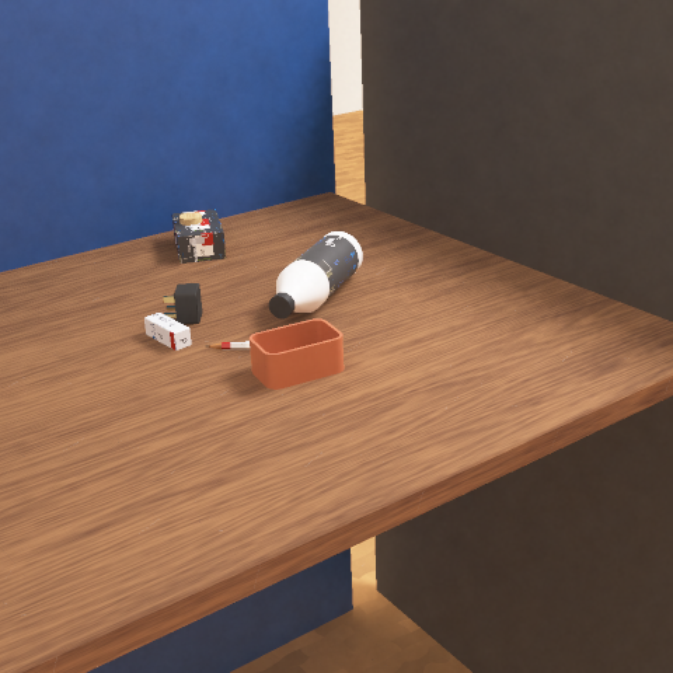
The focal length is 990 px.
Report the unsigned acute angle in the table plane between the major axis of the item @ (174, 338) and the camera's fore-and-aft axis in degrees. 40 degrees.
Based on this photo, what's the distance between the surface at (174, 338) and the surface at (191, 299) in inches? 3 inches.
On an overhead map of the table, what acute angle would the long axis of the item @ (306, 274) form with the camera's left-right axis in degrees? 67 degrees.
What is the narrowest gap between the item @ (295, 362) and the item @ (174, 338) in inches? 4 inches.
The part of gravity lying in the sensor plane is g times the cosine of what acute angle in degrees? 25 degrees.
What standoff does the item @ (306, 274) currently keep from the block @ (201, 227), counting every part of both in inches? 6 inches.
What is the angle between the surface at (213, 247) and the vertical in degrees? 0 degrees.
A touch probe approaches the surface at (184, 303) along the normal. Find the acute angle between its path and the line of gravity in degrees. 88 degrees.
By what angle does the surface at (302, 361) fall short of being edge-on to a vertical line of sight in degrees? 0 degrees.
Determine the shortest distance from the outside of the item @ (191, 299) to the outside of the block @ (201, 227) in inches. 7 inches.
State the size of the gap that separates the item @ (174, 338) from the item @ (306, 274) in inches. 4 inches.
